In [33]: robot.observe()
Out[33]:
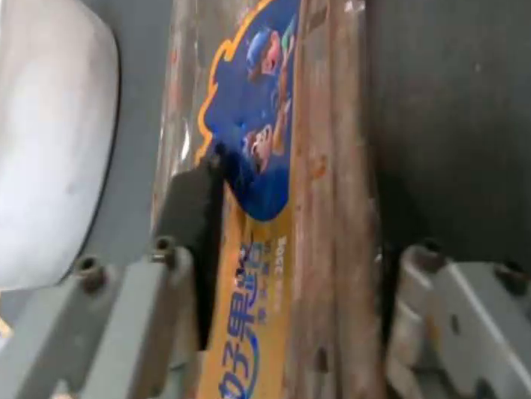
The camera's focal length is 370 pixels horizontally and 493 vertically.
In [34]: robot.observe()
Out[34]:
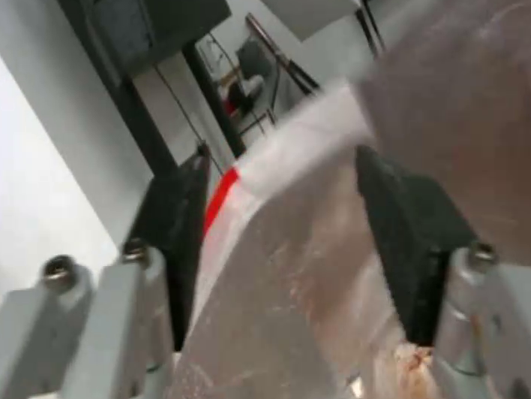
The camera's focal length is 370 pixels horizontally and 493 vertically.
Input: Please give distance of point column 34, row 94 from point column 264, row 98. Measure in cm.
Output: About 147.4cm
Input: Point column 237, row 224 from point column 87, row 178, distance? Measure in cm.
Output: About 62.0cm
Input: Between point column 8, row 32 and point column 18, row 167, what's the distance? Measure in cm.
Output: About 19.1cm
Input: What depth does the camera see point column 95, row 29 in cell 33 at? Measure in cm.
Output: About 28.1cm
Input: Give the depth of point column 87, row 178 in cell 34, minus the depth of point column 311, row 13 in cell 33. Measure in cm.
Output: 60.5cm
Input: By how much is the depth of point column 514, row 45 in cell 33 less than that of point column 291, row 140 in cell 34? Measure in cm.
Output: 10.8cm
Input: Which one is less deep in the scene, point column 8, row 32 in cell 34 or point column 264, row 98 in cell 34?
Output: Point column 8, row 32 in cell 34
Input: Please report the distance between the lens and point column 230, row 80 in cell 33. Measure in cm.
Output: About 14.2cm
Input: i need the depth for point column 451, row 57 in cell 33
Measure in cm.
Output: About 10.9cm
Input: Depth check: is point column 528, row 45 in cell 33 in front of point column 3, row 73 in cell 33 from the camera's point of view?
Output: Yes
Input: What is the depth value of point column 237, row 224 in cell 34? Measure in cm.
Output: About 20.8cm
